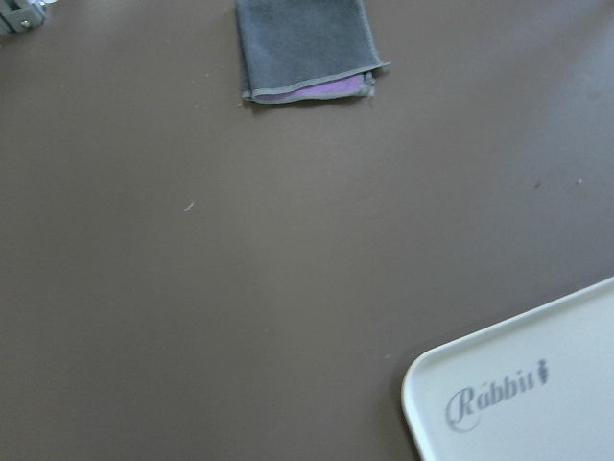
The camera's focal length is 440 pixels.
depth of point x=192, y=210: 384 millimetres
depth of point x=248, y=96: 410 millimetres
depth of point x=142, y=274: 367 millimetres
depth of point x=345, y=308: 356 millimetres
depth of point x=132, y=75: 426 millimetres
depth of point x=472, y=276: 364 millimetres
